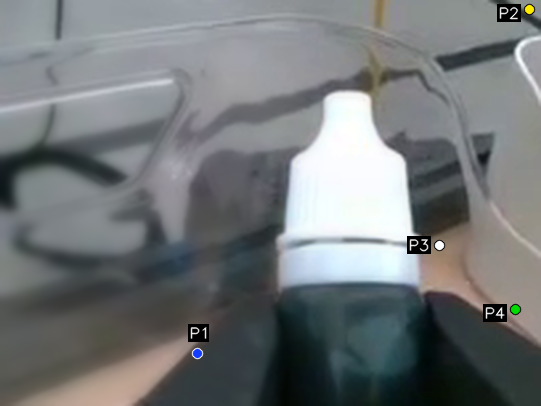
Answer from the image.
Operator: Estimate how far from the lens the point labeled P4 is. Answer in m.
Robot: 0.28 m
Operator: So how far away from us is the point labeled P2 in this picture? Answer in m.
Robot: 2.64 m
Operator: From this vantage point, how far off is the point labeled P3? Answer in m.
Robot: 0.31 m
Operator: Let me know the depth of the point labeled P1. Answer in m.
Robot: 0.09 m
